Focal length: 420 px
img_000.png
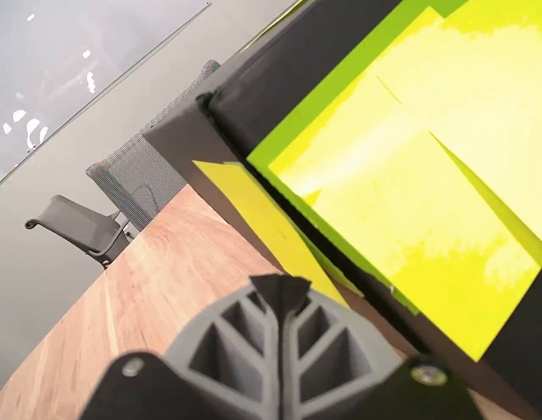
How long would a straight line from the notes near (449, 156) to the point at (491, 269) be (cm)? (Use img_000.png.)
3.5
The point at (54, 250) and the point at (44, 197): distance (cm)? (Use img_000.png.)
32.7
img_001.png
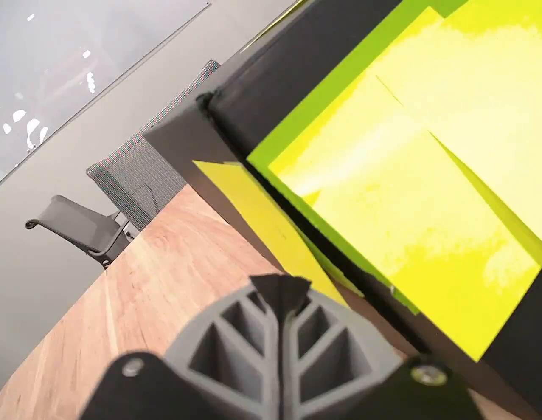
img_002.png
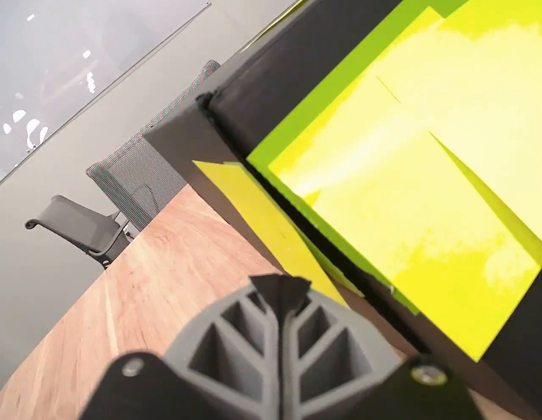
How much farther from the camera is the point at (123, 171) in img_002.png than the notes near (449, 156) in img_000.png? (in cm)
88.6
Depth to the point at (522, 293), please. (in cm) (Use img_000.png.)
10.8
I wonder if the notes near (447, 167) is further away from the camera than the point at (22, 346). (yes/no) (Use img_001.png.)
no
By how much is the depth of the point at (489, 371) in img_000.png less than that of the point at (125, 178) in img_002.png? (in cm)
89.6
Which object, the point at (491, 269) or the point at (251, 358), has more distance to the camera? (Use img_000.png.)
point at (491, 269)
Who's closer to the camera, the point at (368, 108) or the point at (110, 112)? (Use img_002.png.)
point at (368, 108)
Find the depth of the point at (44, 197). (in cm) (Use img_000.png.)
240.6
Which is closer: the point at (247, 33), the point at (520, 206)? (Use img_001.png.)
point at (520, 206)
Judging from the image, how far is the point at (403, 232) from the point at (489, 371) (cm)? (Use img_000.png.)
4.6
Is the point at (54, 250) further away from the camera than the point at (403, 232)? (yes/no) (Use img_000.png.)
yes
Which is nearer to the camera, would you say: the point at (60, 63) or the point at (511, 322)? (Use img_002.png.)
point at (511, 322)
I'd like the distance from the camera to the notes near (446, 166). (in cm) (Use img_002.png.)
11.4
